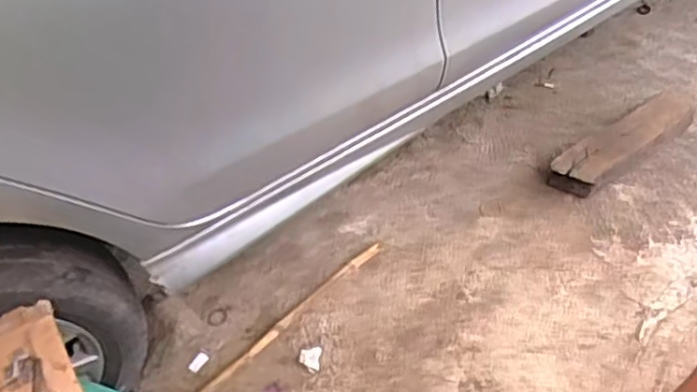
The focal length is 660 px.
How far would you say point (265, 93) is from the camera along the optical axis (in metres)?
1.17

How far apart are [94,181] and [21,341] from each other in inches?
10.40

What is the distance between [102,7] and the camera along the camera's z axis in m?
0.91

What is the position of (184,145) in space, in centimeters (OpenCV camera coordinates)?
(-25.6, -8.4, 111.6)

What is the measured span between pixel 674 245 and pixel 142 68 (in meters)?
1.20

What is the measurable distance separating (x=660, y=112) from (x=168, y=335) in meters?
1.27

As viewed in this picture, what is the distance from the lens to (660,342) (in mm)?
1353

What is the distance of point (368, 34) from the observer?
1181 mm

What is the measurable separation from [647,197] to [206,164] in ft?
3.45

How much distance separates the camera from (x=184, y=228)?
1.19 meters

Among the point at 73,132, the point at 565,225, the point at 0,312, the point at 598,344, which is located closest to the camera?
the point at 73,132

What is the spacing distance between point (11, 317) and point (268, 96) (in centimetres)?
51.1

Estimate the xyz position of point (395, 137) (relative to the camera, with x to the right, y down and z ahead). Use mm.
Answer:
(98, -118, 1326)

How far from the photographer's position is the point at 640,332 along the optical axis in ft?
4.51

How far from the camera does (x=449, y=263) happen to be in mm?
1543

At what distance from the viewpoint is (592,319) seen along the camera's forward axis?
1.41 m

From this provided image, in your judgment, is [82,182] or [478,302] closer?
[82,182]

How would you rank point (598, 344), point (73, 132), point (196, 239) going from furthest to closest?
point (598, 344) → point (196, 239) → point (73, 132)

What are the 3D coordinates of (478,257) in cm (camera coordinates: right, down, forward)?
(31.0, 14.6, 153.7)

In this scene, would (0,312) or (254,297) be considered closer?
(0,312)

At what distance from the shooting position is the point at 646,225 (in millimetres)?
1507

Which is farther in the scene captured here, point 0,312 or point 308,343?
point 308,343

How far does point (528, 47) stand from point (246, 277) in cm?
84.3
